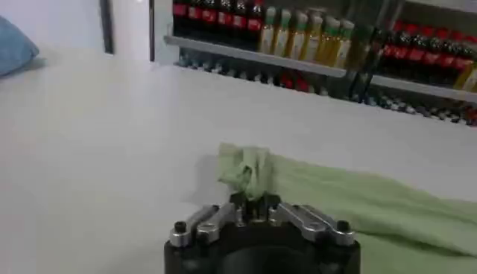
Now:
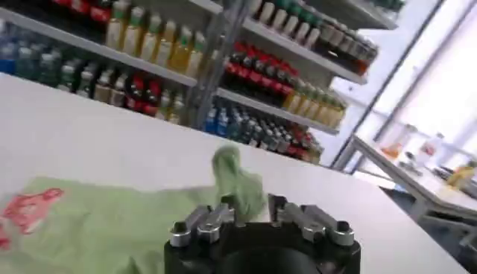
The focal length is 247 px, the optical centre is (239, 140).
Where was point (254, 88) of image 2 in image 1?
[415, 68]
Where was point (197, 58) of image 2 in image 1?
[346, 46]
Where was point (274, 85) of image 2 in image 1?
[443, 61]
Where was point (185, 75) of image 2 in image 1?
[333, 67]
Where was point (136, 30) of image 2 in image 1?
[286, 32]
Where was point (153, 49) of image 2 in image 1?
[301, 46]
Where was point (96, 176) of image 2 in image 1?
[366, 156]
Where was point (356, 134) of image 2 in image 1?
out of view
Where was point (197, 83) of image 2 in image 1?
[345, 73]
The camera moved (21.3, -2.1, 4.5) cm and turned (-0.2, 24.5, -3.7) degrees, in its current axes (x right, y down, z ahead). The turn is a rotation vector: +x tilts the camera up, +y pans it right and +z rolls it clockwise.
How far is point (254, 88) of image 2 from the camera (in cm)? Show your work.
Match in image 1: (415, 68)
Lens distortion: small
With the camera's turn undone = (415, 68) rotated by (0.2, -24.5, 3.7) degrees = (290, 86)
Parallax in x = 290 − 254 = 36 px
Pixels from centre = 290 − 239 = 51 px
Depth = (focal length × move right − pixels from centre × move ahead) / parallax = (247 × 21.3 − 51 × 4.5) / 36 = (5261.1 − 229.5) / 36 = 5031.6 / 36 = 139.8 cm
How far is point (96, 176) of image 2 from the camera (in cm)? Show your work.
Match in image 1: (366, 156)
Lens distortion: small
With the camera's turn undone = (366, 156) rotated by (0.2, -24.5, 3.7) degrees = (250, 157)
Parallax in x = 250 − 96 = 154 px
Pixels from centre = 250 − 239 = 11 px
Depth = (focal length × move right − pixels from centre × move ahead) / parallax = (247 × 21.3 − 11 × 4.5) / 154 = (5261.1 − 49.5) / 154 = 5211.6 / 154 = 33.8 cm
